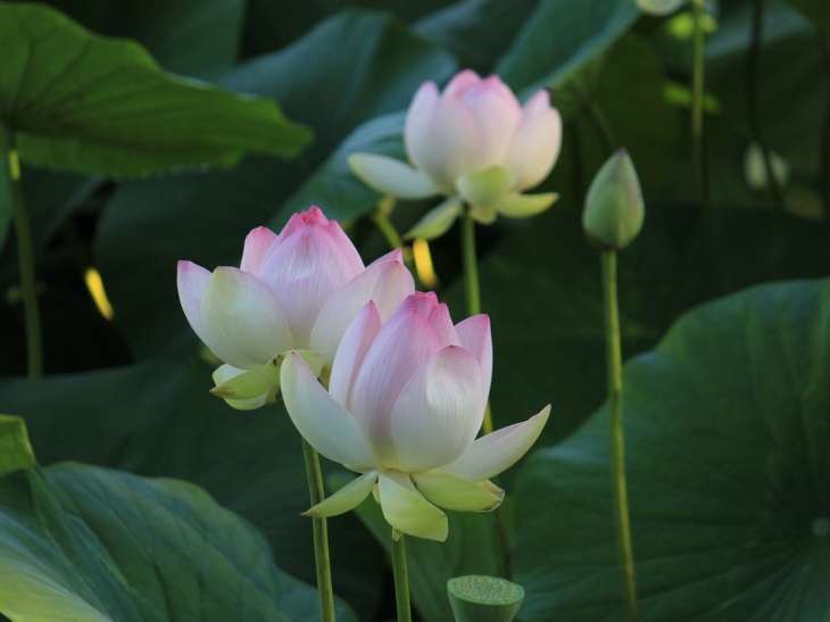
In camera coordinates, the lotus flower @ (x=409, y=416) has a depth of 96.1 cm.
The range from the camera to the pink-tipped petal @ (x=389, y=376) is 97.4 cm.
In the real scene, the lotus flower @ (x=409, y=416) and pixel (x=379, y=383) are separated by 3.4 cm, point to point.
The distance between the lens and pixel (x=421, y=426) is 96.4 cm.
Relative to the camera, the white lotus petal @ (x=439, y=411) sits at a depth of 96.5 cm.
The segment joining pixel (x=239, y=316) and pixel (x=421, y=426) has a length of 15.4 cm.
